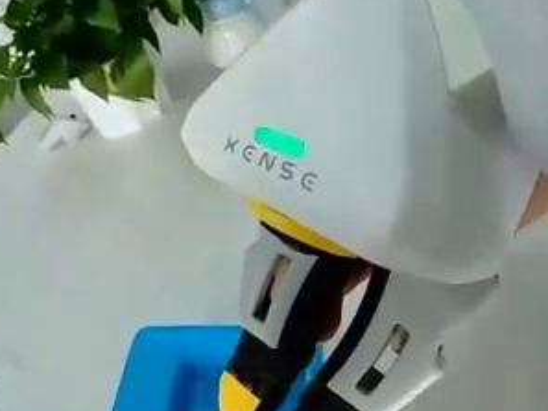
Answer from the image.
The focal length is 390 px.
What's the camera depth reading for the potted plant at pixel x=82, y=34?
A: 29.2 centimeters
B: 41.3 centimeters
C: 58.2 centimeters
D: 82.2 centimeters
B
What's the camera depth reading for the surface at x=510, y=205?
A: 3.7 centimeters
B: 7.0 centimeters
B
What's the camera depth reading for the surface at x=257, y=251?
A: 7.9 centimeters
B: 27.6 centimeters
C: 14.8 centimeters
C
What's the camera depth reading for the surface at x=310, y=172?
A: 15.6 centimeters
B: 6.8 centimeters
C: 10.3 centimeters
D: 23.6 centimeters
B
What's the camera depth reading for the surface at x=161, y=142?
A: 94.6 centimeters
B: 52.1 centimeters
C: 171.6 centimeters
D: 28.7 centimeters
B
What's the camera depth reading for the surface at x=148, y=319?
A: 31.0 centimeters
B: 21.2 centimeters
A
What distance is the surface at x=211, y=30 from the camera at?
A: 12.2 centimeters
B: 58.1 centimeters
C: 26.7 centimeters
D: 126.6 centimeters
B
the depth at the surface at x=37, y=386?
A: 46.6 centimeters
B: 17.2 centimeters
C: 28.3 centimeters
C
